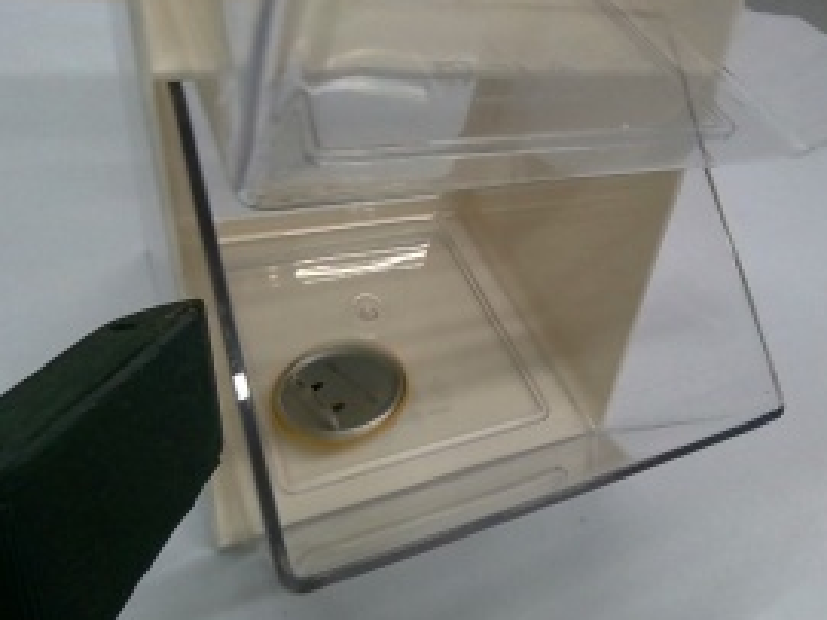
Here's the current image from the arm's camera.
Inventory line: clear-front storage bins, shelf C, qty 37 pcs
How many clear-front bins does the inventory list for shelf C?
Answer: 37 pcs
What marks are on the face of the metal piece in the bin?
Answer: Thin lines and two small dark notches
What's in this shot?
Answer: A beige bin with clear plastic flaps sits on a white surface with a round silver disc inside, and a dark gripper finger comes in from the left.
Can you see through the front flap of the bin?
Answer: Yes, it's clear
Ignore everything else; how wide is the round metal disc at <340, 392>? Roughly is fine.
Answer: 43mm.
